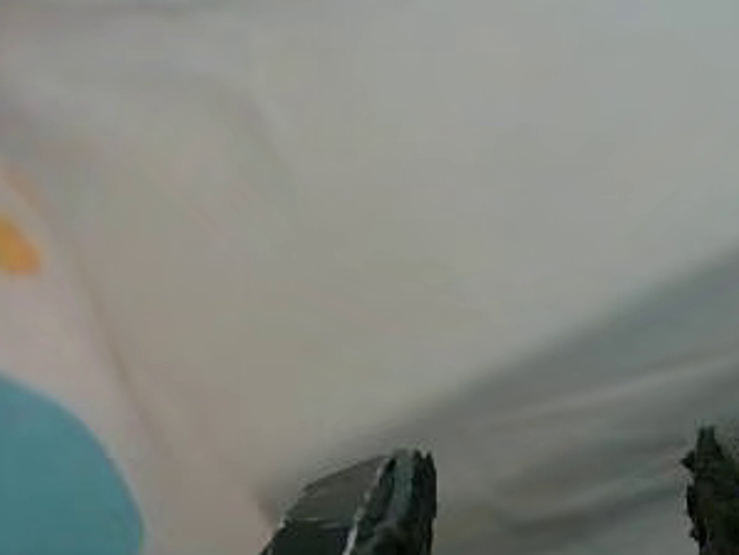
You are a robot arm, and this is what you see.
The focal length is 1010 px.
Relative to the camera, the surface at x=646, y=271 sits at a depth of 24.6 cm.
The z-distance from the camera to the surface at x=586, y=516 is 29.2 cm.
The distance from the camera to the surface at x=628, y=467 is 27.8 cm.
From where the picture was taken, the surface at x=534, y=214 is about 26.0 cm away.
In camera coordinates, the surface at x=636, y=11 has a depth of 27.3 cm.
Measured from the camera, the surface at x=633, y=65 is 26.7 cm away.
